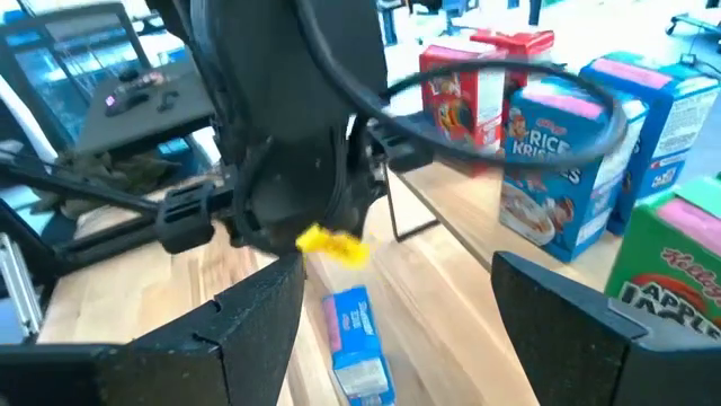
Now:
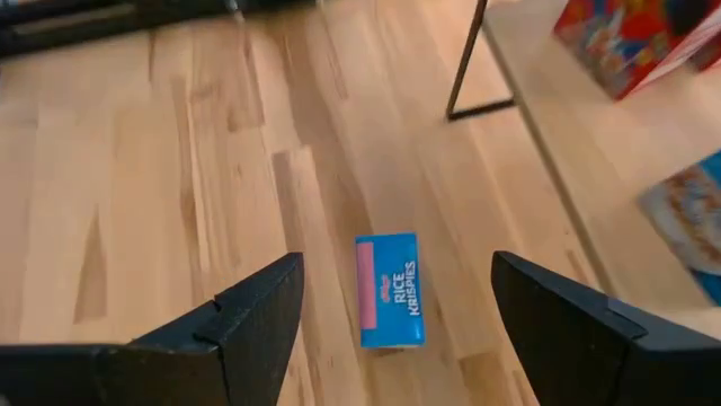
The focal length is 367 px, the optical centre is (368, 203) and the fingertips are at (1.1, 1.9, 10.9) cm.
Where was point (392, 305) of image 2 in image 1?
[352, 330]
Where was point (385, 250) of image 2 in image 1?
[344, 300]
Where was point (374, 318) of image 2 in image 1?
[339, 342]
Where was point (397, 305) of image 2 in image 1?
[355, 329]
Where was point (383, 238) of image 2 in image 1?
[341, 293]
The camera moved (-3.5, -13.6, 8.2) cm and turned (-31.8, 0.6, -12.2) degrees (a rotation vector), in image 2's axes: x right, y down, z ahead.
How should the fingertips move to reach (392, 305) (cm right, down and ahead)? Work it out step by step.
Same point in image 1: (352, 330)
Lens distortion: small
With the camera's turn undone = (352, 330) rotated by (31.8, -0.6, 12.2) degrees = (345, 115)
Shift in y = 115 − 305 = -190 px
Pixels from centre = 115 − 203 = -88 px
Depth = (focal length × move down − pixels from centre × move ahead) / shift = (367 × (-13.6) − (-88) × 8.2) / (-190) = (-4991.2 − (-721.6)) / (-190) = -4269.6 / (-190) = 22.5 cm
Right of the camera = (x − centre x) × depth / focal length = (392 − 368) × 22.5 / 367 = 1.5 cm
Down from the camera = (y − centre y) × depth / focal length = (305 − 203) × 22.5 / 367 = 6.3 cm
From the fingertips = (right, down, depth) − fingertips = (1.5, 6.3, 22.5) − (1.1, 1.9, 10.9) = (0.4, 4.4, 11.6) cm
Between the fingers? no
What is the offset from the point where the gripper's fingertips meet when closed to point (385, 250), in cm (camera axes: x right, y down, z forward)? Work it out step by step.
Same point in image 1: (344, 300)
Lens distortion: small
With the camera's turn undone = (344, 300) rotated by (31.8, -0.6, 12.2) degrees = (342, 84)
Shift in y = 84 − 250 = -166 px
Pixels from centre = 84 − 203 = -119 px
Depth = (focal length × move down − pixels from centre × move ahead) / shift = (367 × (-13.6) − (-119) × 8.2) / (-166) = (-4991.2 − (-975.8)) / (-166) = -4015.4 / (-166) = 24.2 cm
Right of the camera = (x − centre x) × depth / focal length = (385 − 368) × 24.2 / 367 = 1.1 cm
Down from the camera = (y − centre y) × depth / focal length = (250 − 203) × 24.2 / 367 = 3.1 cm
From the fingertips = (right, down, depth) − fingertips = (1.1, 3.1, 24.2) − (1.1, 1.9, 10.9) = (0.0, 1.2, 13.3) cm
Between the fingers? no
